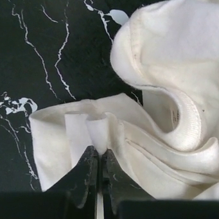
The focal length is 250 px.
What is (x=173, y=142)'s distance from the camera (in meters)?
0.142

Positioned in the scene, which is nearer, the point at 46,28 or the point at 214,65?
the point at 214,65

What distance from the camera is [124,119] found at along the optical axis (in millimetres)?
169

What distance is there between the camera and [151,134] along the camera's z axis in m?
0.155

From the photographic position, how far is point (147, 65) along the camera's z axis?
157 millimetres

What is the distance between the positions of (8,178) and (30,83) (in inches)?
3.73

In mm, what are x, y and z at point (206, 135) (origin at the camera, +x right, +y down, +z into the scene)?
(60, 16, 156)

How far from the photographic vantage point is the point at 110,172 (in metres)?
0.101

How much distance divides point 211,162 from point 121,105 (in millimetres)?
68

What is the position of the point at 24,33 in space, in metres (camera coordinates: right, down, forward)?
(-0.065, -0.059, 0.194)

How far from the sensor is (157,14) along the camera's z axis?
0.143 m

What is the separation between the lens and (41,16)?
0.615 feet

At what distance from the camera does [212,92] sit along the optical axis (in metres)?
0.151

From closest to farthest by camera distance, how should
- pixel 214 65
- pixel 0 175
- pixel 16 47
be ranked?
pixel 214 65 → pixel 16 47 → pixel 0 175

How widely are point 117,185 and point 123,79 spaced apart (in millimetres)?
73

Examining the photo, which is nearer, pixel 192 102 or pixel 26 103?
pixel 192 102

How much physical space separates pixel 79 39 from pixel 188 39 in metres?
0.083

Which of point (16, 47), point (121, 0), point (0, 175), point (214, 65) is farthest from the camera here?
point (0, 175)

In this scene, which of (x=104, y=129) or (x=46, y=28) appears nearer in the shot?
(x=104, y=129)

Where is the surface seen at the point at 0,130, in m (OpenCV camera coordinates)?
(-0.097, 0.018, 0.219)

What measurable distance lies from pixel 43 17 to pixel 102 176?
0.451 ft

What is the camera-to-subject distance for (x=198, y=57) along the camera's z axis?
0.418ft
